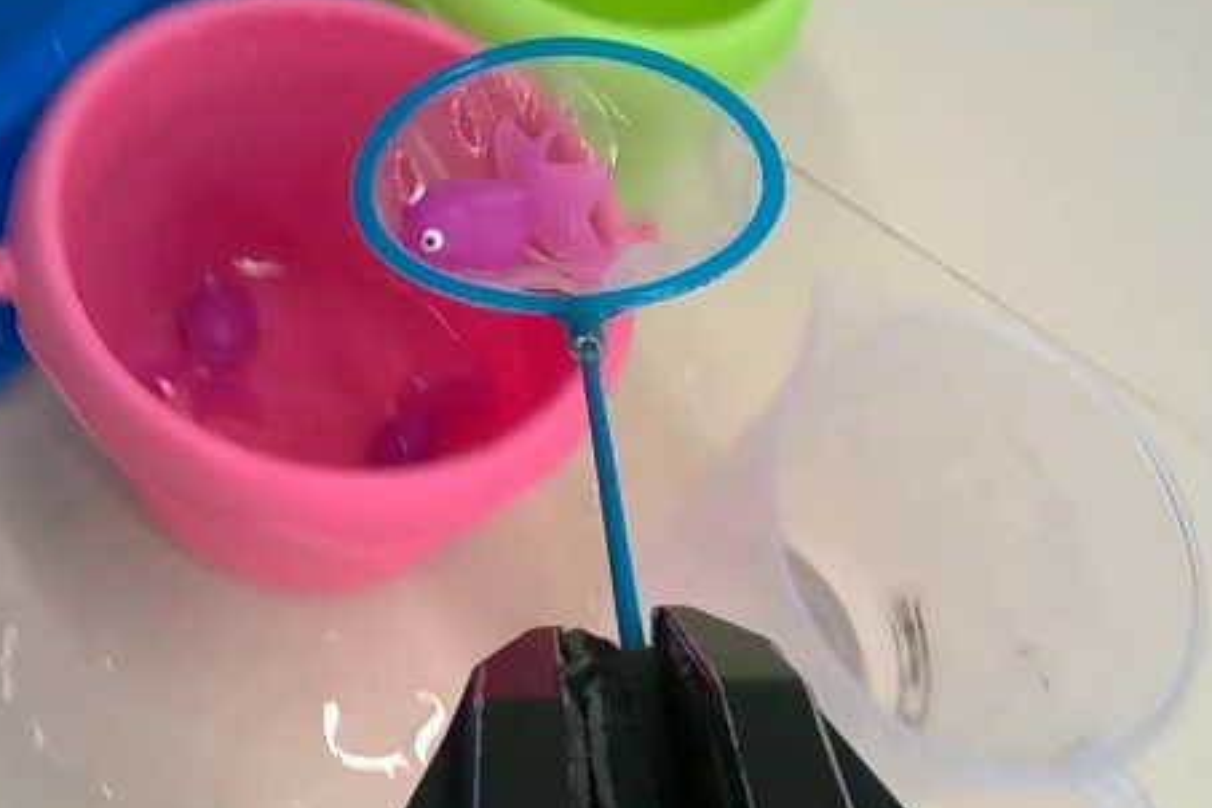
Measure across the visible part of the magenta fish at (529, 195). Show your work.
Physical span ≈ 3.4 cm
Opposite edges: (409, 199), (602, 193)
Span in the image = √((602 − 409)² + (199 − 193)²) = 193 px
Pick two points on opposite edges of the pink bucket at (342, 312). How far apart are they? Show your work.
Physical span ≈ 11.0 cm
Opposite edges: (109, 43), (507, 502)
Span in the image = √((507 − 109)² + (502 − 43)²) = 608 px
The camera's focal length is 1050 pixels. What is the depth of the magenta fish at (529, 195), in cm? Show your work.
Depth = focal length × physical span ÷ span in the image = 1050 × 3.4 ÷ 193 = 18.5 cm
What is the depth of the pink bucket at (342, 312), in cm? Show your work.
Depth = focal length × physical span ÷ span in the image = 1050 × 11.0 ÷ 608 = 19.0 cm
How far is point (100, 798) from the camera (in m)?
0.242
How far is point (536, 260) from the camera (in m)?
0.181
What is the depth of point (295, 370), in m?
0.268
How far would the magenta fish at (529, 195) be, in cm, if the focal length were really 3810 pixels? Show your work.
Depth = focal length × physical span ÷ span in the image = 3810 × 3.4 ÷ 193 = 67.1 cm
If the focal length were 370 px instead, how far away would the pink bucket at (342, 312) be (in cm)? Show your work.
Depth = focal length × physical span ÷ span in the image = 370 × 11.0 ÷ 608 = 6.7 cm
